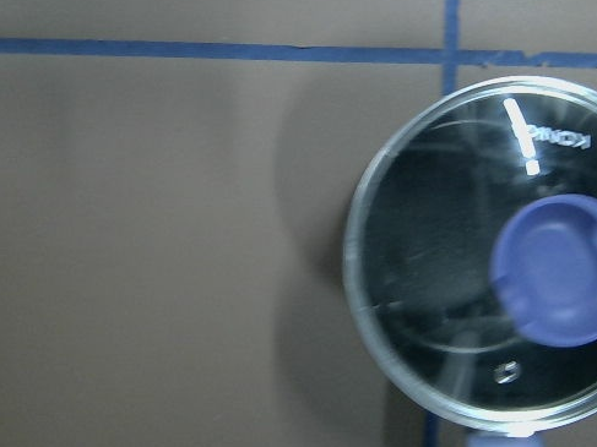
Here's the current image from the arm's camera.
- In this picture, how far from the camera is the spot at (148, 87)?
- 13.5 in.
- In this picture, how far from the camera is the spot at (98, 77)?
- 13.4 in.
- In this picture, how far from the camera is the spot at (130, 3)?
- 13.3 in.
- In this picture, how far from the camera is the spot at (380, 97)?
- 13.5 in.
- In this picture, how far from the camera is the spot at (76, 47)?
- 13.4 in.
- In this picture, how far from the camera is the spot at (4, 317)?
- 13.8 in.
